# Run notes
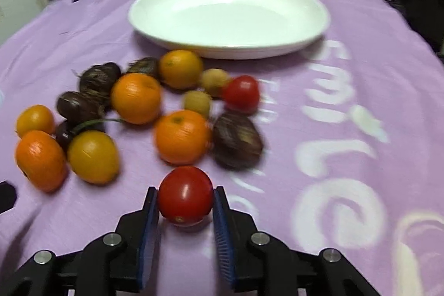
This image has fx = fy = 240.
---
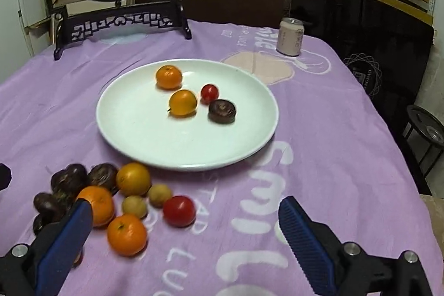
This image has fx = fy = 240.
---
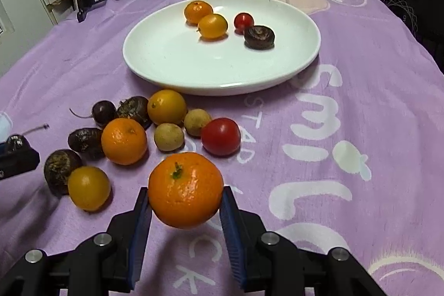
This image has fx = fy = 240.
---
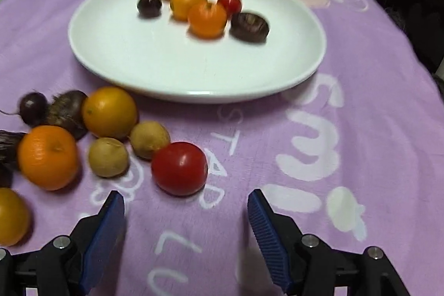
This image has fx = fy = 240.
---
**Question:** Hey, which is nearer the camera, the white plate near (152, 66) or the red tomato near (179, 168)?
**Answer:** The red tomato

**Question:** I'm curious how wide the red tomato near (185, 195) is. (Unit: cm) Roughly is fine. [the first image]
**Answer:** 3 cm

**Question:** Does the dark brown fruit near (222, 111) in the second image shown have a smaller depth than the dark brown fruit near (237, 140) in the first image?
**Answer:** No

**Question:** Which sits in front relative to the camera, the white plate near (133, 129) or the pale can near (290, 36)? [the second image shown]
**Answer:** The white plate

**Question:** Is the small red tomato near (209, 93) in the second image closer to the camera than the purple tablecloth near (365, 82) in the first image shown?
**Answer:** No

